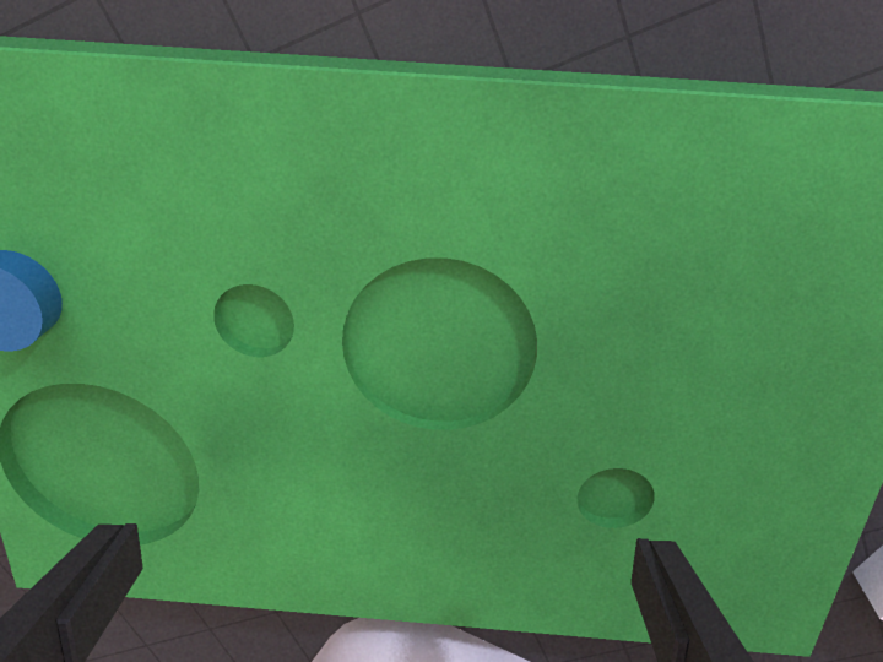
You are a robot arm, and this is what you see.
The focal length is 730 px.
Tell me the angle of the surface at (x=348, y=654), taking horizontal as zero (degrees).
90°

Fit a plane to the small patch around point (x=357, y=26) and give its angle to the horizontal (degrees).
0°

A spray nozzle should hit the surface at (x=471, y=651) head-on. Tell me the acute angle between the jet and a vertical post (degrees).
90°

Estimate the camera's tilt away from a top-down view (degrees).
27°

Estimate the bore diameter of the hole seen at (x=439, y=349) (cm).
4 cm

